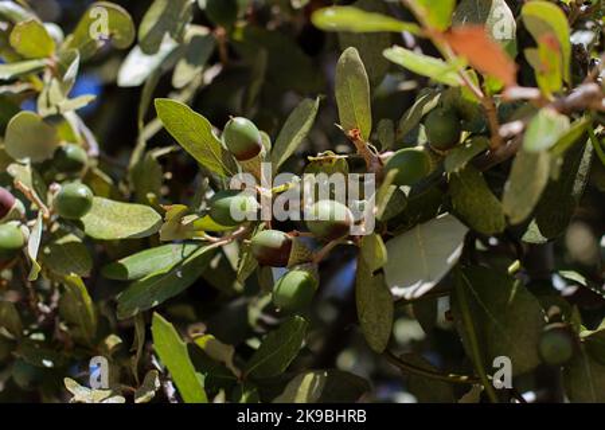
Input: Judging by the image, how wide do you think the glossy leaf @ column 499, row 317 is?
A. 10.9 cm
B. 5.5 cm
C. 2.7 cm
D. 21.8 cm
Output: C
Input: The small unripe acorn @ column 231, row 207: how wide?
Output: 1.2 cm
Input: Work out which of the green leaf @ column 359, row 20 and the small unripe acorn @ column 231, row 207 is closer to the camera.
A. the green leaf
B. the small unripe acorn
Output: A
